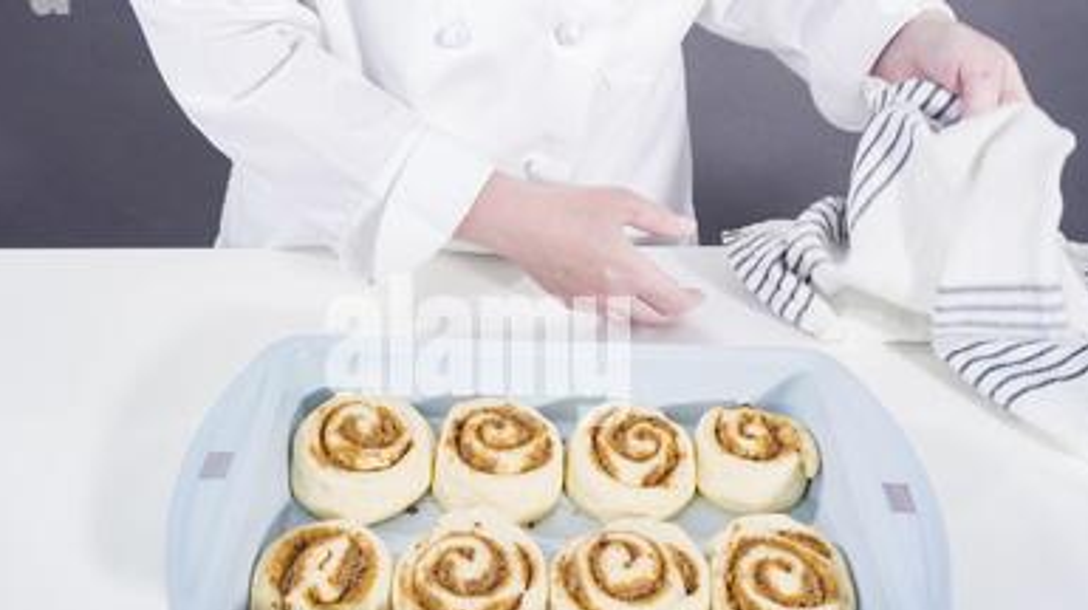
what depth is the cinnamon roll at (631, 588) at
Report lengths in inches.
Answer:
35.1 inches
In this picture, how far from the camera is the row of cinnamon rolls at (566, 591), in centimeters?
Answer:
89.5 centimeters
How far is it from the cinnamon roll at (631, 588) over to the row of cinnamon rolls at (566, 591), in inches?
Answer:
1.3 inches
